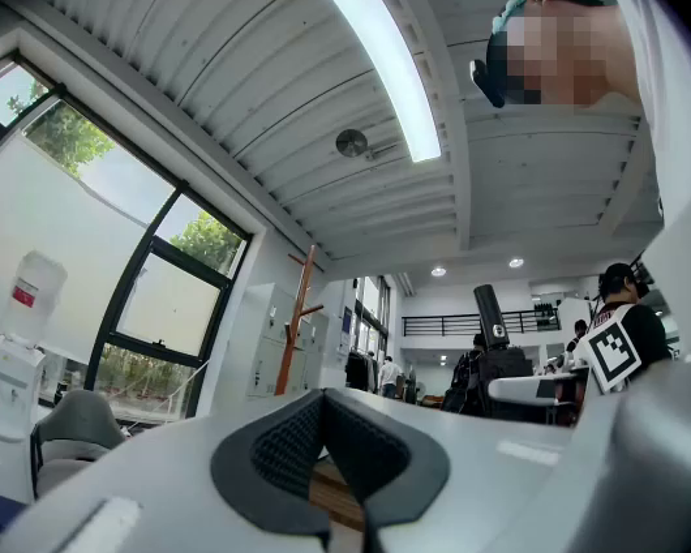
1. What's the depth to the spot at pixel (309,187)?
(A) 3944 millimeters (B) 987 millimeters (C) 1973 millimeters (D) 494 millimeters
(C)
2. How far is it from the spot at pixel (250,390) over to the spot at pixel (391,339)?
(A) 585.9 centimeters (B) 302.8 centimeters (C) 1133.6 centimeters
(A)
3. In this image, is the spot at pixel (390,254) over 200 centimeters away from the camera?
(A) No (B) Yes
(B)
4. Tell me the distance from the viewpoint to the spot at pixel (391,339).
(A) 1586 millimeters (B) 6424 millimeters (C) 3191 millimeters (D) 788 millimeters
(B)
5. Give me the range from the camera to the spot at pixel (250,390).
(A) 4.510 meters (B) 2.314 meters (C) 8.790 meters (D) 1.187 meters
(D)
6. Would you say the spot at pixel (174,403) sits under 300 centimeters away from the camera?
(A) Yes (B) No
(A)
